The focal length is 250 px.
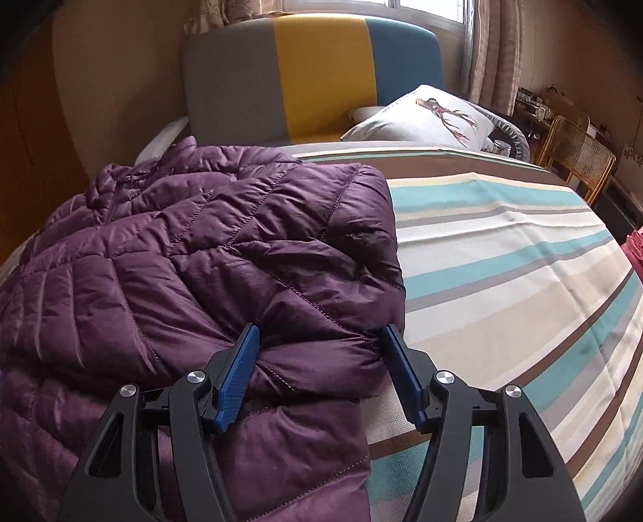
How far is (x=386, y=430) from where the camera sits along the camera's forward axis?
0.099 m

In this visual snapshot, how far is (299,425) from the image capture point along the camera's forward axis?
3.49 inches

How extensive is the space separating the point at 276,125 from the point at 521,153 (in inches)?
36.51

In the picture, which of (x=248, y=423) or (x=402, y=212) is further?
(x=402, y=212)

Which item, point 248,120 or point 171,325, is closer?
point 171,325

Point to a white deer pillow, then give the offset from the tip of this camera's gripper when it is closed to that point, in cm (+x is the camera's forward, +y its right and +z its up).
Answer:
[426, 116], offset (41.4, 28.2, 44.6)

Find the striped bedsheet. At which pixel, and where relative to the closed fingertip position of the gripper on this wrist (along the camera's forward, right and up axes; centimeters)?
[502,261], offset (3.5, 14.6, 4.1)

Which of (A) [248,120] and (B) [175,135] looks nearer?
(B) [175,135]

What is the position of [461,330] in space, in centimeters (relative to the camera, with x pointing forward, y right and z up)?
(13.1, 8.5, -3.9)

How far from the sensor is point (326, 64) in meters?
0.717

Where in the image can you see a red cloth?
[635, 249]

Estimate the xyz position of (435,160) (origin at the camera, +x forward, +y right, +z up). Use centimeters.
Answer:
(27.0, 14.3, 13.4)

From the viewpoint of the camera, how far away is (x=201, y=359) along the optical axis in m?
0.100

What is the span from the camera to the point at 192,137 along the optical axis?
255 millimetres

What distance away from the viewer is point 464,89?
3.208 ft

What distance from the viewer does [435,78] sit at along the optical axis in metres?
0.803

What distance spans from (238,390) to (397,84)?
1.145m

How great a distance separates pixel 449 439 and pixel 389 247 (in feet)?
0.332

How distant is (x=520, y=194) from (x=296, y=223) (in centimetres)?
29.3

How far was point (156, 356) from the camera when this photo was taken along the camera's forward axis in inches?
3.77

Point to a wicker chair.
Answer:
[579, 152]
